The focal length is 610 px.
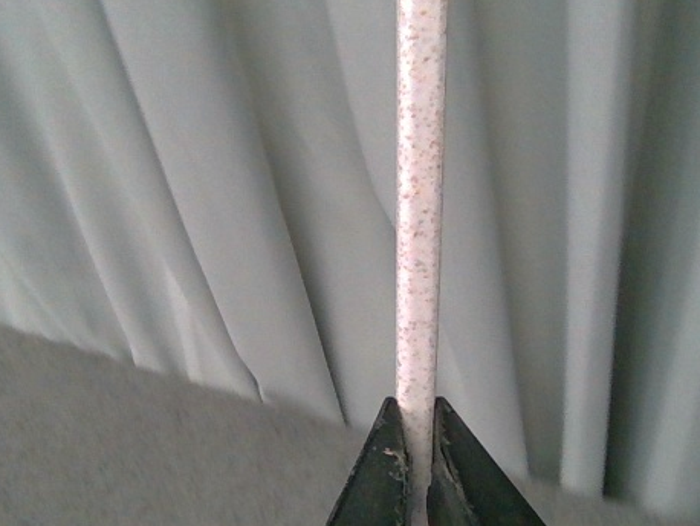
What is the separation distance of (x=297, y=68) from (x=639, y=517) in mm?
377

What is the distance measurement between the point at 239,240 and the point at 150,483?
0.710 feet

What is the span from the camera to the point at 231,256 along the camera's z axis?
42.5 centimetres

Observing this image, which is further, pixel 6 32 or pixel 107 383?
pixel 107 383

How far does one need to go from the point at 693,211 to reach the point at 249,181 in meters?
0.26

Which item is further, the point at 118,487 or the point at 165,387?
the point at 165,387

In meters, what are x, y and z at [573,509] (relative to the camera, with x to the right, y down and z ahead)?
(0.155, 0.171, 0.415)

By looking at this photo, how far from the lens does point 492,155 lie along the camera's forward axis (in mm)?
348

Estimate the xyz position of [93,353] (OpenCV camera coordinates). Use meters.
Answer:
(-0.270, 0.096, 0.636)

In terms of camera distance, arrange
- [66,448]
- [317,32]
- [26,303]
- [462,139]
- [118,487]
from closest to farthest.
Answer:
[462,139], [317,32], [118,487], [66,448], [26,303]

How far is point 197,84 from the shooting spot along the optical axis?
0.36 m

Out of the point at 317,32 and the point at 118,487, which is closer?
the point at 317,32

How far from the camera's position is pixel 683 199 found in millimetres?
331

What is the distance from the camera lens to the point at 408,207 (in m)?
0.08

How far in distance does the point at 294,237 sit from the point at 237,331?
3.45 inches

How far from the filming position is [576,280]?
353mm

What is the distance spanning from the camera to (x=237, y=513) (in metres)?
0.45

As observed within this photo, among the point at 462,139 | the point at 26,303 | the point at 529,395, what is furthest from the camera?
the point at 26,303

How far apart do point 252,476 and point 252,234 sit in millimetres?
197

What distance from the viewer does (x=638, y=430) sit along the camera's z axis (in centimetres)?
41.8

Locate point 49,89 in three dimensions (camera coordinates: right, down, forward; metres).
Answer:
(-0.226, -0.130, 0.458)

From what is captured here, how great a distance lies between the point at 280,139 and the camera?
1.372ft

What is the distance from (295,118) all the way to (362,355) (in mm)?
194
